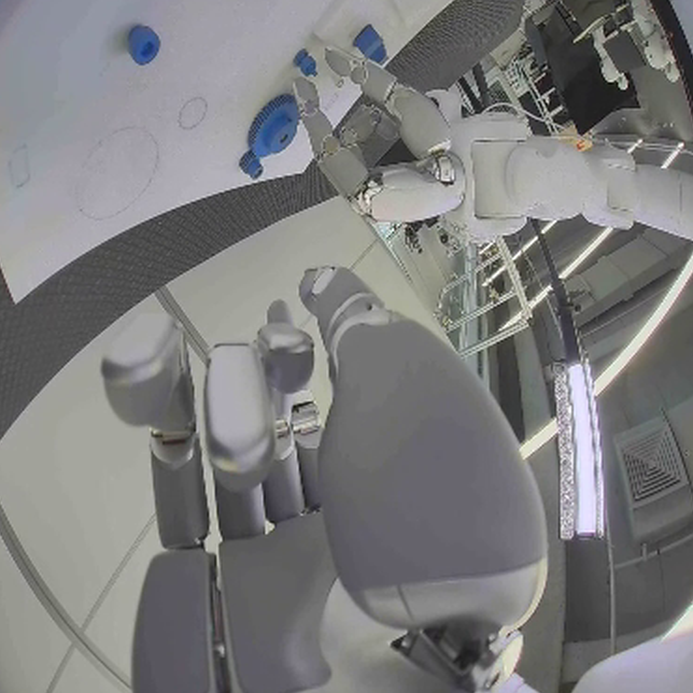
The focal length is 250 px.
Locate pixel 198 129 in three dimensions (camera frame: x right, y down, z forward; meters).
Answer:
(-0.118, -0.140, 0.154)

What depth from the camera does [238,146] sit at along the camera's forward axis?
211mm

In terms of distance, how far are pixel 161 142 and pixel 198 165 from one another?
0.056 m

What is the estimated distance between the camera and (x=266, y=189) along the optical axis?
0.347m

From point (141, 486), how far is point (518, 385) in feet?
9.450

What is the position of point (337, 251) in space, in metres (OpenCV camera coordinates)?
(-0.043, -0.345, 1.108)

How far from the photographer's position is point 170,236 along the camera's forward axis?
23.4 cm

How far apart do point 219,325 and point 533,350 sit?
8.961ft

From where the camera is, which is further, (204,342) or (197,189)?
(204,342)

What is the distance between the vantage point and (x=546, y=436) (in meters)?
1.480

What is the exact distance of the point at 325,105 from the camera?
0.860 feet

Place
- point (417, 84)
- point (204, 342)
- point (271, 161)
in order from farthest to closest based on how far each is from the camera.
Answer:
point (204, 342), point (417, 84), point (271, 161)

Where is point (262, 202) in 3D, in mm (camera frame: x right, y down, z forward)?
(-137, -188, 374)

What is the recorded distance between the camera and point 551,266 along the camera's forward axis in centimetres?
55.1

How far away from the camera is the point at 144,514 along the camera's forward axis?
791 mm

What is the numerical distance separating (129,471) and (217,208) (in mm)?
1091

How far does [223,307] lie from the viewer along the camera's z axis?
0.998 metres

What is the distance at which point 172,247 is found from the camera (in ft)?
0.828

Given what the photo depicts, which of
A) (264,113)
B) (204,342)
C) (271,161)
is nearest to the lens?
(264,113)

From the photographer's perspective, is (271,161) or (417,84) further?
(417,84)

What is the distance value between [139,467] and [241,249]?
889mm

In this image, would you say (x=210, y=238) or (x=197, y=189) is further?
(x=210, y=238)

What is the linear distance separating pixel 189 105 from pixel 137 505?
1239mm
